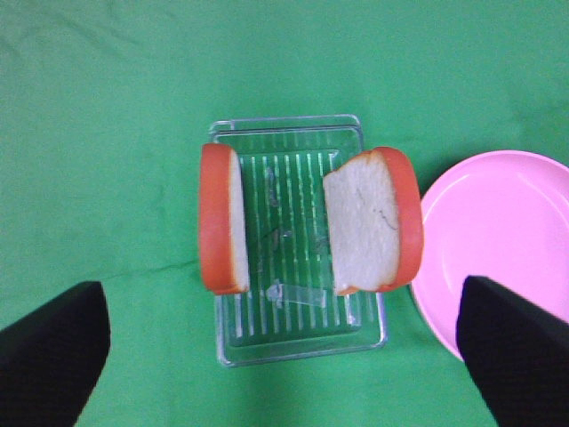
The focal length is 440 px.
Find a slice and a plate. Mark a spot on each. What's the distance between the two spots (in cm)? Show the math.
Slice: at (222, 213), depth ≈ 27.2 cm
Plate: at (496, 209), depth ≈ 43.1 cm
Offset across the image ≈ 24.5 cm
Depth offset = 43.1 - 27.2 = 15.9 cm
Distance = √(offset across the image² + depth offset²) = √(24.5² + 15.9²) = 29.2 cm
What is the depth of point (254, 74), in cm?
43.8
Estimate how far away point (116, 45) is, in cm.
42.8
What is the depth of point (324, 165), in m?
0.426
